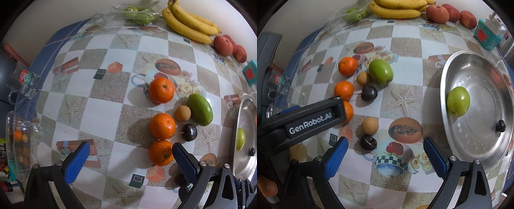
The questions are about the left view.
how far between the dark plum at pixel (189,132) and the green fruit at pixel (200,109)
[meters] 0.036 m.
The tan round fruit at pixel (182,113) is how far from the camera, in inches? 5.0 in.
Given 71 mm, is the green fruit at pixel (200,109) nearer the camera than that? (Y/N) N.
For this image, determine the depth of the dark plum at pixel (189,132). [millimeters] 120 mm.
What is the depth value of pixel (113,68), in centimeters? 17.3 cm.
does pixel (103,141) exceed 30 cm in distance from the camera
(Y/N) N.
